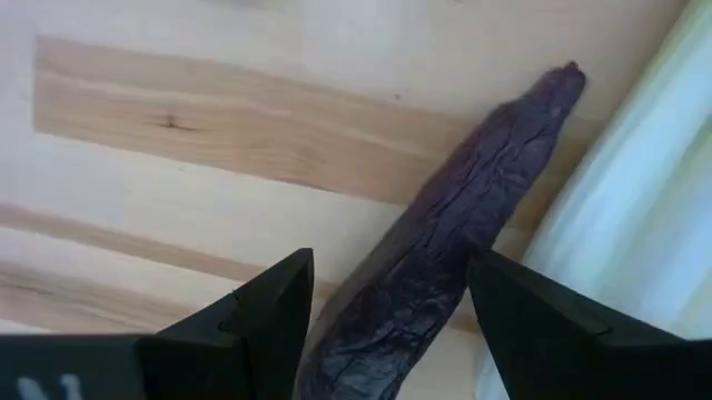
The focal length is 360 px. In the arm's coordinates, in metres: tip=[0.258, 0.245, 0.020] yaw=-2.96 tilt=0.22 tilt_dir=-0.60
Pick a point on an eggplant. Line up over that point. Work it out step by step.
Eggplant: pixel (467, 211)
Where the gripper would land: (393, 262)
Gap right in the picture ≈ 0.021 m
Gap up in the picture ≈ 0.016 m
Picture right, in the arm's axes = (cos(yaw), sin(yaw)) = (cos(-2.96), sin(-2.96)) = (-0.984, -0.181)
Picture up, in the arm's axes = (-sin(yaw), cos(yaw)) = (0.181, -0.984)
Move = gap right × picture right + gap up × picture up = 0.021 × (-0.984, -0.181) + 0.016 × (0.181, -0.984) = (-0.018, -0.020) m
Goal = tip + move = (0.258, 0.245) + (-0.018, -0.020) = (0.240, 0.225) m
Length of the move = √((-0.018)² + (-0.020)²) = 0.027 m
Lined up before moving (within 0.02 m)? 0.027 ≥ 0.02, so no
